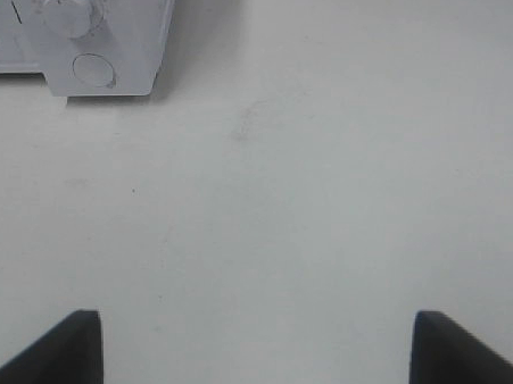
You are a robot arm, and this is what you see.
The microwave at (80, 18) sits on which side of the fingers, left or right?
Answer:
left
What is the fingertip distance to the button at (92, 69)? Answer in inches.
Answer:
16.8
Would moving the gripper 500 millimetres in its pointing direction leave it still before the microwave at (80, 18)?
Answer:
No.
